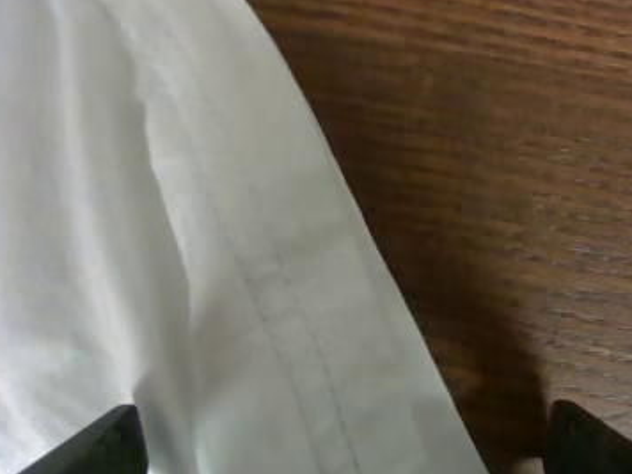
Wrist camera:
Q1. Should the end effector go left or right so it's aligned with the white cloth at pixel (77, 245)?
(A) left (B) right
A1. (A) left

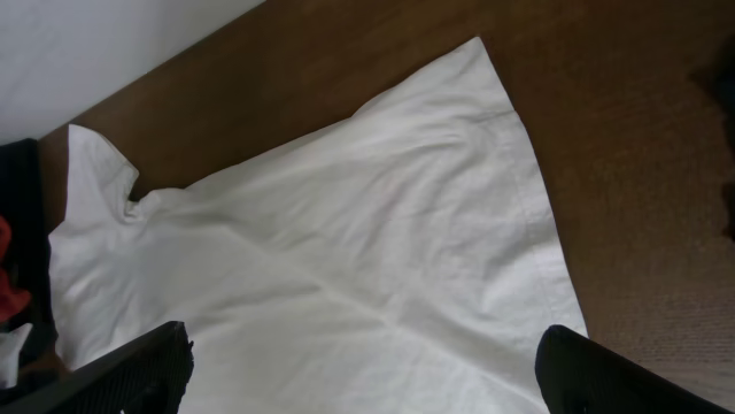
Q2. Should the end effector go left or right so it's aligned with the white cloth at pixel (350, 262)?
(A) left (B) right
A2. (A) left

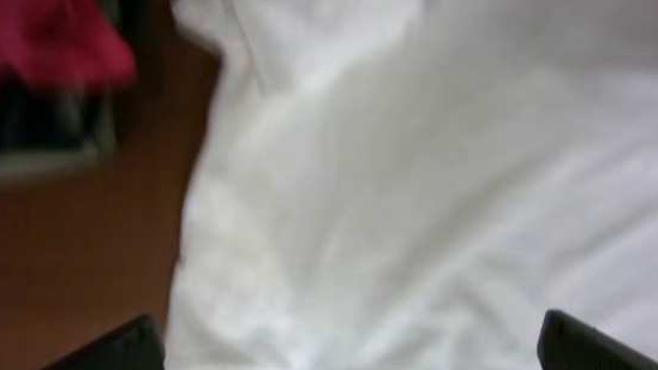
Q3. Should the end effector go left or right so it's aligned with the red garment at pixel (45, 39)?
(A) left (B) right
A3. (A) left

